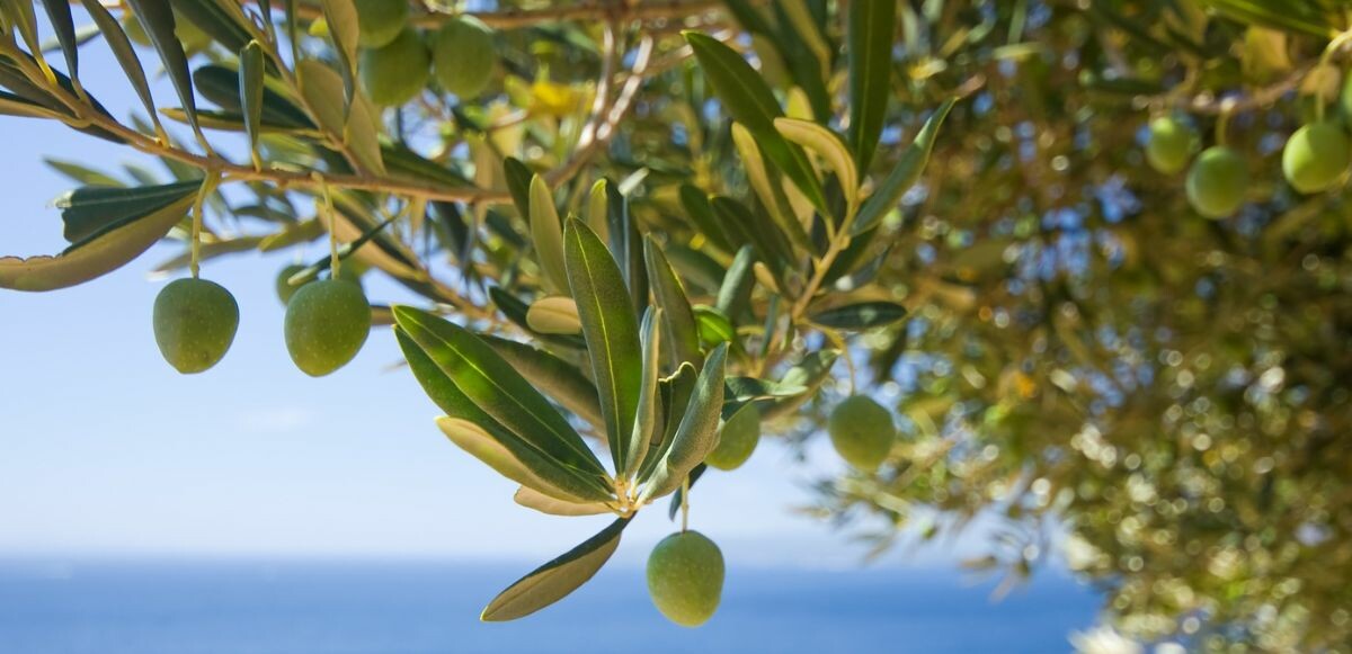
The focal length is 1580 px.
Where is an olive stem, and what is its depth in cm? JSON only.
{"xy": [197, 222], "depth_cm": 32.9}
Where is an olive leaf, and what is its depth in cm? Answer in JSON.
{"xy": [604, 331], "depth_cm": 29.5}
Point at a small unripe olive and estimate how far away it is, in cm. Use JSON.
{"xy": [326, 324], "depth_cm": 32.7}
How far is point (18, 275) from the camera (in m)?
0.314
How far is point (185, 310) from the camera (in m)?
0.325
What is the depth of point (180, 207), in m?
0.328
